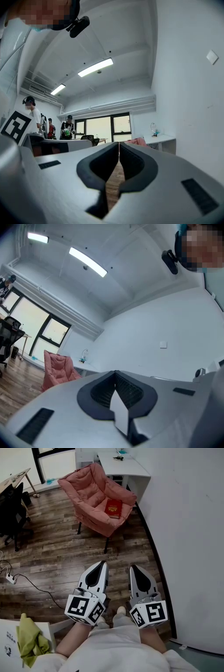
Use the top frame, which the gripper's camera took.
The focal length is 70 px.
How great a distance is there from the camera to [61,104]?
378.8 centimetres

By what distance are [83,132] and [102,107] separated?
6.575ft

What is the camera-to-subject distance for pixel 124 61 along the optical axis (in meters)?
1.935

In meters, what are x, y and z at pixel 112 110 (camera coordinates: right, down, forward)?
(0.008, -0.048, 2.879)

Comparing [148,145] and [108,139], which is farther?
[108,139]

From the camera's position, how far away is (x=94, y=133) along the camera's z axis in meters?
3.287

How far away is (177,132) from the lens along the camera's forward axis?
2.668 feet

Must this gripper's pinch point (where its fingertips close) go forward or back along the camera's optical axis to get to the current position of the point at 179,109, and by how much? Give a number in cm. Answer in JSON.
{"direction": "forward", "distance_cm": 61.9}

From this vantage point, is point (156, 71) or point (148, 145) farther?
point (156, 71)

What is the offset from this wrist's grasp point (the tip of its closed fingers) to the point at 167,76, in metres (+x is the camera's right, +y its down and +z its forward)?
(0.995, -0.700, 0.753)

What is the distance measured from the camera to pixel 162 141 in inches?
37.56

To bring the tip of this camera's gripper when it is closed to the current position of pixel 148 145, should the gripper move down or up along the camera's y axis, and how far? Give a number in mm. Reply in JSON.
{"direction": "down", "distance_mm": 586}

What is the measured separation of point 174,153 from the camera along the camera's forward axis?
34.47 inches

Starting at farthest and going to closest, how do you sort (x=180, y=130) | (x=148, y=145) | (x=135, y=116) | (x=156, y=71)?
(x=135, y=116)
(x=156, y=71)
(x=148, y=145)
(x=180, y=130)

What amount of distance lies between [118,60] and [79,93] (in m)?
2.966

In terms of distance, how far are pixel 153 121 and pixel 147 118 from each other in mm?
238

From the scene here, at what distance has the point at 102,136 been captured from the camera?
10.040ft

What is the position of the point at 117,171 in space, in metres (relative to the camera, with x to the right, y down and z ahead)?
(0.102, 1.466, 1.319)

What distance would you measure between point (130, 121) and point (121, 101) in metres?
0.855

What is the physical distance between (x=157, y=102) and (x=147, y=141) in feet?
4.375

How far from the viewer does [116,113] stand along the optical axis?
282.4cm

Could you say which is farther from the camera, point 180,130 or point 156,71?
point 156,71

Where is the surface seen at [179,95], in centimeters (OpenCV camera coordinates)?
(98.3, -24.0, 66.0)

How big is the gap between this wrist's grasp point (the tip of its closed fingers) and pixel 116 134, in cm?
285.7

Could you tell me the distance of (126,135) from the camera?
8.618 ft

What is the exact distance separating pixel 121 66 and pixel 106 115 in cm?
222.3

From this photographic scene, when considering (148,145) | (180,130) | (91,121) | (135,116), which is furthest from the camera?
(91,121)
